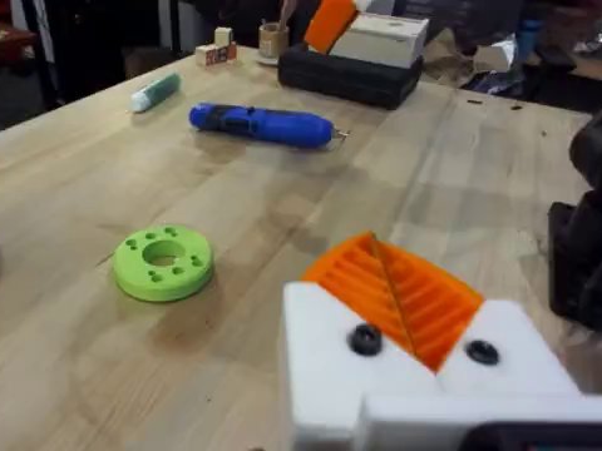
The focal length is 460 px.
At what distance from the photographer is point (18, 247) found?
0.418m

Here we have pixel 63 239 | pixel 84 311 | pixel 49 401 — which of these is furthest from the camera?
pixel 63 239

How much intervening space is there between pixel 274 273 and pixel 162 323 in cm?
11.3

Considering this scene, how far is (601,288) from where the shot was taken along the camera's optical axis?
41.7 centimetres

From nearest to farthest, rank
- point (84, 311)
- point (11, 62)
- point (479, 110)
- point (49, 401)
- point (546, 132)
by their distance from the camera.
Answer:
point (49, 401), point (84, 311), point (546, 132), point (479, 110), point (11, 62)

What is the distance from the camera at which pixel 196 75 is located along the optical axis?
864 mm

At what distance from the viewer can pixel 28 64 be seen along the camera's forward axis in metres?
3.357

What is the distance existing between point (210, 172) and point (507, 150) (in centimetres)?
43.7

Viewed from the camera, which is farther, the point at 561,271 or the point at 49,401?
the point at 561,271

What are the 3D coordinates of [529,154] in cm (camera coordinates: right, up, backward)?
(33.1, 10.3, -69.7)

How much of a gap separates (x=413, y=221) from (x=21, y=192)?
44.2cm

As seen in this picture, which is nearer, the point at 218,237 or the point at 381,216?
the point at 218,237

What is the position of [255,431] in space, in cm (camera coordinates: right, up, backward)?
(-3.0, -13.6, -29.7)

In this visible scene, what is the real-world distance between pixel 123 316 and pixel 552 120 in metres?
0.773

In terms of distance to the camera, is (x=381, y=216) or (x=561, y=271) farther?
(x=381, y=216)

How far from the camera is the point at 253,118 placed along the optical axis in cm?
63.1

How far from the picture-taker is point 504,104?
868 mm

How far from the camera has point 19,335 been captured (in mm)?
336

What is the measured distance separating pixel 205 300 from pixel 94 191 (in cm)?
22.3

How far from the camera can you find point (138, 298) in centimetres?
38.0

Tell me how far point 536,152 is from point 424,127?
0.533ft

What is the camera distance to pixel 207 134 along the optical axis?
0.658 metres

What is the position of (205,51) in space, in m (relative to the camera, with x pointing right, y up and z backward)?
(-0.194, 0.349, -0.908)
